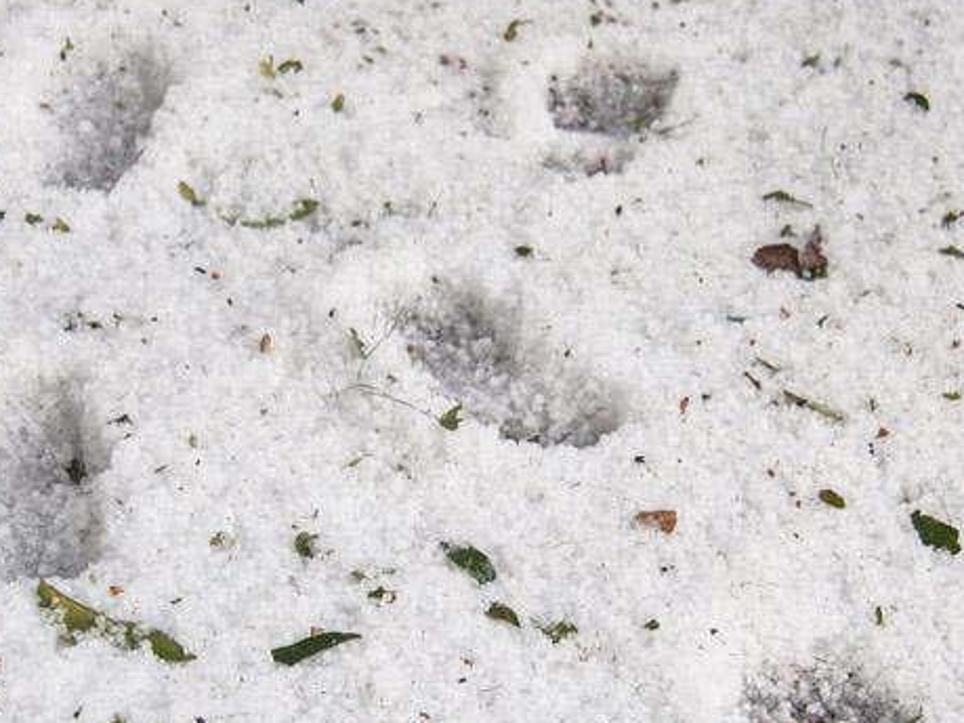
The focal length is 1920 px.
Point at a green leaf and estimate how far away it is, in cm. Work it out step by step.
Position in the image: (108, 625)
Opposite edges: (36, 597), (192, 658)
Size in pixels = sqrt((192 - 36)^2 + (658 - 597)^2) = 168 px
Actual size ≈ 14.5 cm
Distance = focal length * actual size / size in pixels = 1920 * 14.5 / 168 = 165.7 cm
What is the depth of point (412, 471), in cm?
180.5
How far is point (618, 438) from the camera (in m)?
1.841
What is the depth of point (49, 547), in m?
1.759
